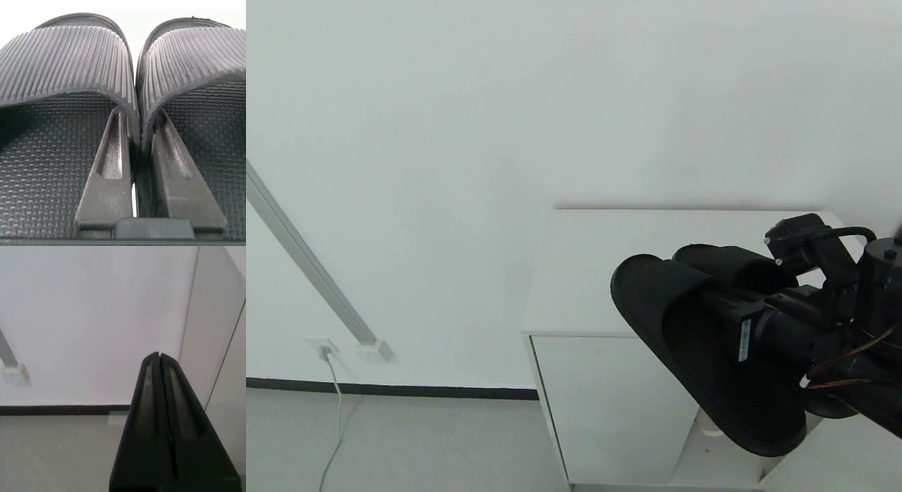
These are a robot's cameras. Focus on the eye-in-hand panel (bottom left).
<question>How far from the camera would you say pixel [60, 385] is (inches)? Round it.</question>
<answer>~42 inches.</answer>
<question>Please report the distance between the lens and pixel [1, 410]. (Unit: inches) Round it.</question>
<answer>~48 inches.</answer>
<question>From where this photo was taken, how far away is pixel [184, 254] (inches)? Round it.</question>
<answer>~26 inches.</answer>
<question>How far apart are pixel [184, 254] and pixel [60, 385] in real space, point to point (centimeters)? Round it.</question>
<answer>~71 centimeters.</answer>
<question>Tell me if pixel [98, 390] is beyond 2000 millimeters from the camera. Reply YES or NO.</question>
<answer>NO.</answer>
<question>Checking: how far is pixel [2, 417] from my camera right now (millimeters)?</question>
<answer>~1240 millimeters.</answer>
